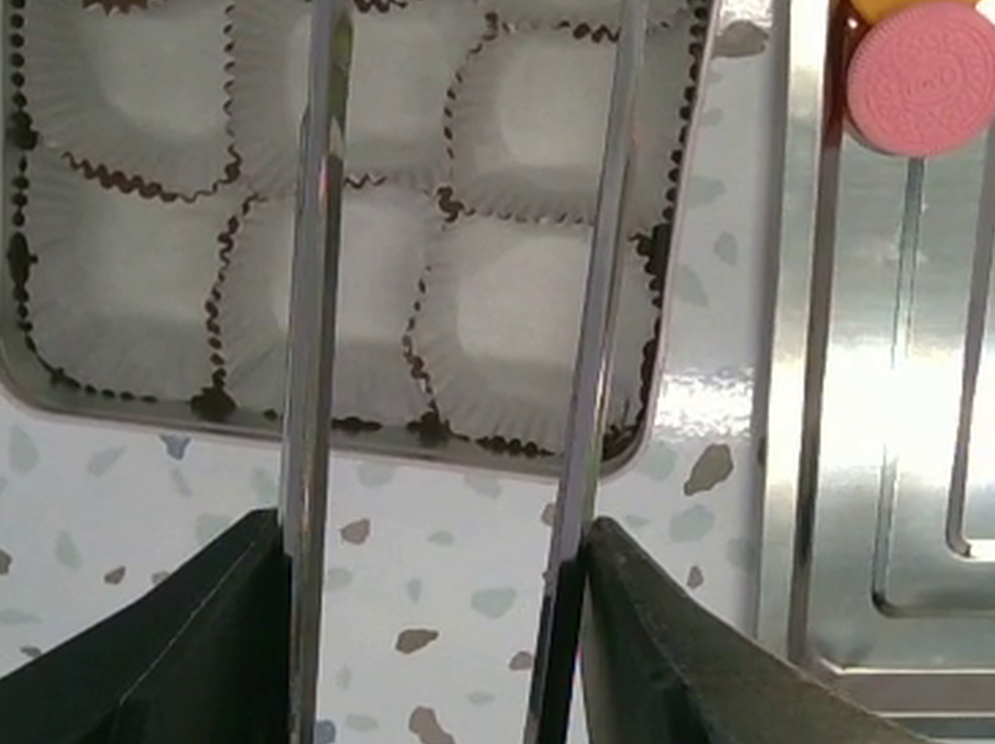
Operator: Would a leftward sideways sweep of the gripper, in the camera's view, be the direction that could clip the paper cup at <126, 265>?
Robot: Yes
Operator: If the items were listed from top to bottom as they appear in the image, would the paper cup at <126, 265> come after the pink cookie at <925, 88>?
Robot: Yes
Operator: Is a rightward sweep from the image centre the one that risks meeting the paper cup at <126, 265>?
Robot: No
